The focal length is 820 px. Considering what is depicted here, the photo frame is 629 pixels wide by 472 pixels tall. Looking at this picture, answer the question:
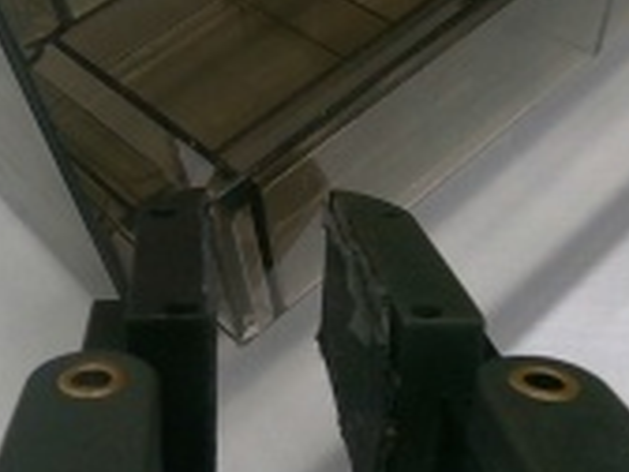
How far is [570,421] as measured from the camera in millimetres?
70

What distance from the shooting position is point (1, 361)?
16.0 centimetres

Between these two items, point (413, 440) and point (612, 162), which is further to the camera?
point (612, 162)

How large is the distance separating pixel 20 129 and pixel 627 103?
0.455ft

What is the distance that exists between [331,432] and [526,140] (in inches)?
3.23

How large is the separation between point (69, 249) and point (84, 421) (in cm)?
9.7

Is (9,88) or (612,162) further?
(612,162)

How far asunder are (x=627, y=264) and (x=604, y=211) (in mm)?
13

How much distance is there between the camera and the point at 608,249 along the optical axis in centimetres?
16.9

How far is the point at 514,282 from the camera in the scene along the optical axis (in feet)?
0.542

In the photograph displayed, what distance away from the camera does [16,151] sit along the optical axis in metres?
0.128

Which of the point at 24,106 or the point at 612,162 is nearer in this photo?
the point at 24,106

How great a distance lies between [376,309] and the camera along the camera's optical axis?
86 mm

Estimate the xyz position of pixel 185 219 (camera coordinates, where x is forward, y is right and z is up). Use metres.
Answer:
(0.096, -0.015, 0.002)

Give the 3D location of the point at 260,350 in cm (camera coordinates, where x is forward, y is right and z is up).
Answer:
(15.9, -1.1, -2.2)

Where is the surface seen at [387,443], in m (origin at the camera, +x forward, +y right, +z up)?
(0.083, 0.007, -0.021)

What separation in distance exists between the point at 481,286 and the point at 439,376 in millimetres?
87

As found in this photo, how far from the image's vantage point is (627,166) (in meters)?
0.182

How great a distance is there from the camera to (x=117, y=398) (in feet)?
0.224

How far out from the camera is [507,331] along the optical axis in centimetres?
15.9

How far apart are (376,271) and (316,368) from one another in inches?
2.80
